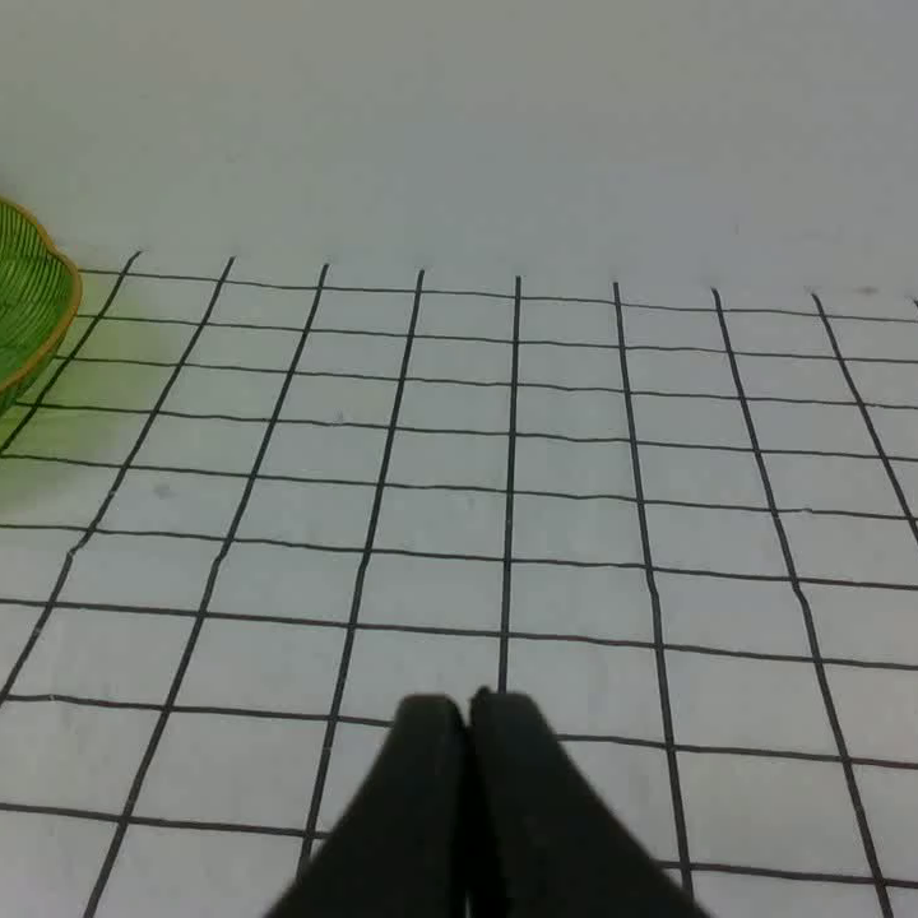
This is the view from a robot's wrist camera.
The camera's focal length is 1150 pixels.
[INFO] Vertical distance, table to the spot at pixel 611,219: 3 cm
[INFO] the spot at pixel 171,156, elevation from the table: 5 cm
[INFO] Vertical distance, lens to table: 24 cm
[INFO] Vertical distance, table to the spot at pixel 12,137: 5 cm
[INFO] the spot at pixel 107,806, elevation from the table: 0 cm
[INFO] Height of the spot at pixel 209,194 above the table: 3 cm
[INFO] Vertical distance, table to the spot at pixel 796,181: 5 cm
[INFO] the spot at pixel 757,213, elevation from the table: 4 cm
